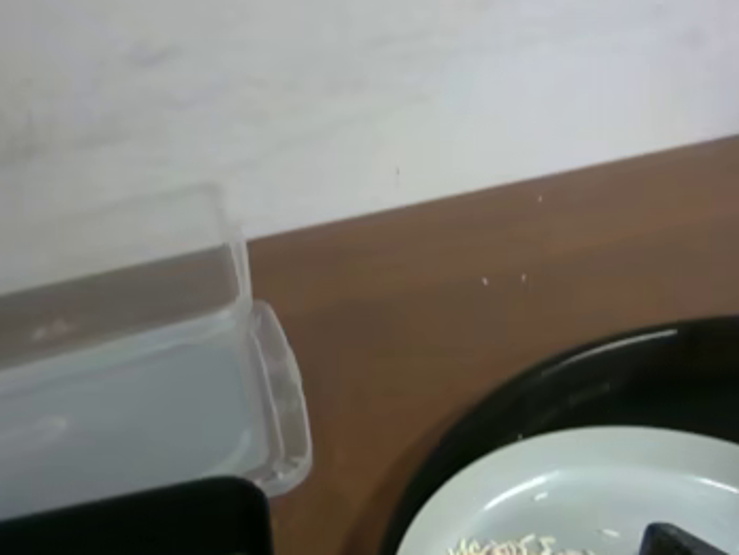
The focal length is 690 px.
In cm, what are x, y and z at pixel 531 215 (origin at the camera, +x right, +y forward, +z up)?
(13.1, 58.2, 4.9)

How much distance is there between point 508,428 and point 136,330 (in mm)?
276

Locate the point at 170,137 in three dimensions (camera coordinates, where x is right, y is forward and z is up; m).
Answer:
(-0.167, 0.574, 0.117)

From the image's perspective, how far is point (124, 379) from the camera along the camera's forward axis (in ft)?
0.946

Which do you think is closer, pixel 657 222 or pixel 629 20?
pixel 657 222

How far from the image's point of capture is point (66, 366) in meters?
0.276

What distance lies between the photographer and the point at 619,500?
0.302 metres

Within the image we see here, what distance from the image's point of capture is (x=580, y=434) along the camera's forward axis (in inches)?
12.56

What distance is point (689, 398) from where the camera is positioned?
35.8 centimetres

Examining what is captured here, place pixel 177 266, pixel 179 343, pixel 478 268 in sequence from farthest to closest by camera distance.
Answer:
pixel 177 266
pixel 478 268
pixel 179 343

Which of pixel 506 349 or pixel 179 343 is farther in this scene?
pixel 506 349

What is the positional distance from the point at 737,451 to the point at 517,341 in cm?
14.9

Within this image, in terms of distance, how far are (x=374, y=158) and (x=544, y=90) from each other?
0.520 ft

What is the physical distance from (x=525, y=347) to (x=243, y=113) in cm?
31.1

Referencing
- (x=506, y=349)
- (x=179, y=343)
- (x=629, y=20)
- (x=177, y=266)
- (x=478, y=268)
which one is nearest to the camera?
(x=179, y=343)

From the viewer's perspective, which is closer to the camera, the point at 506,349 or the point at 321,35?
the point at 506,349

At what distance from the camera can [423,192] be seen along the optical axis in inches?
25.35

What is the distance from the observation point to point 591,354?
373 mm

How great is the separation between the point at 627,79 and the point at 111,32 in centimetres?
44.0

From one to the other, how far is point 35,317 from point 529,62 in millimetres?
461

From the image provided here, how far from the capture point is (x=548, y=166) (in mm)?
660

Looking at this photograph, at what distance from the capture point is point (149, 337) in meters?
0.281

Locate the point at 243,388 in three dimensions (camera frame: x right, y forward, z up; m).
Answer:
(-0.058, 0.312, -0.051)
